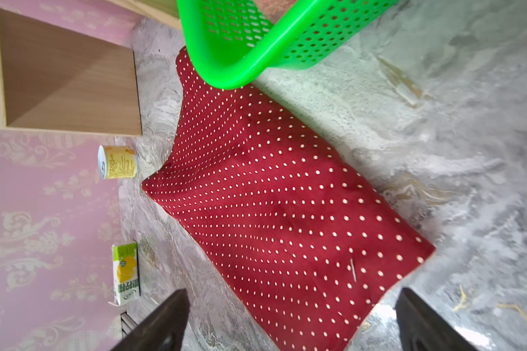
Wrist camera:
side-to-side offset of the basket located at (235, 43) from fingertips
Reply in plain English. -> In the left-right direction, the basket located at (235, 43) is displaced from the claw by 4.9cm to the left.
Given the gripper's current pointing direction, how far ahead of the fingertips is the dotted cloth located at (307, 244)? Reply in plain English. -> In the gripper's forward direction, the gap from the tips to the dotted cloth located at (307, 244) measures 10.4cm.
The dotted cloth located at (307, 244) right of the gripper? -> Yes
